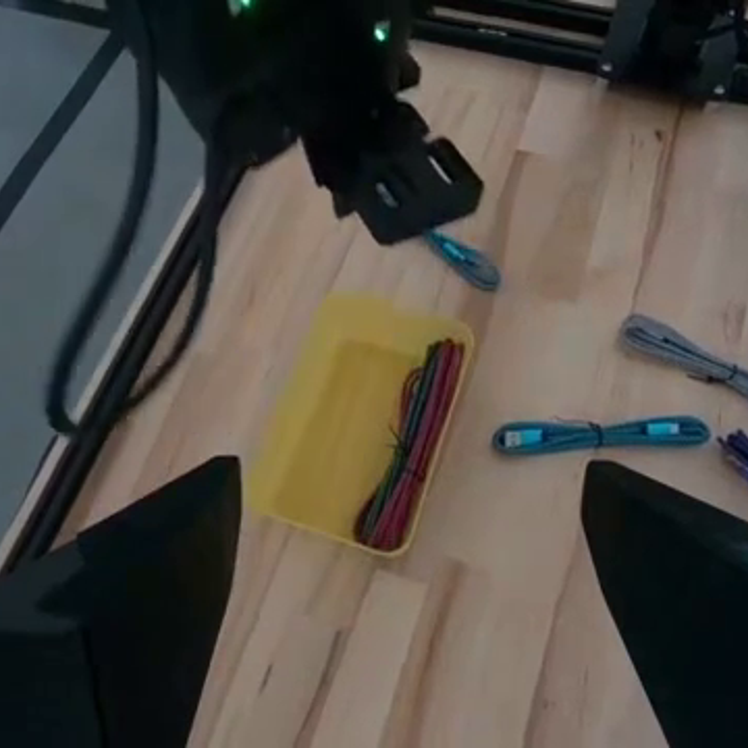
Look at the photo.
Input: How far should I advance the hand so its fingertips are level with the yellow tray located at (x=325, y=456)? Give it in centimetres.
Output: 40.1 centimeters
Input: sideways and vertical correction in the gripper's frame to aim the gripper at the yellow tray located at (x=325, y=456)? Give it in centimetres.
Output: Left 4.4 centimeters and down 19.1 centimeters
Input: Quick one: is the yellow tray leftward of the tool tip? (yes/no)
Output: Yes
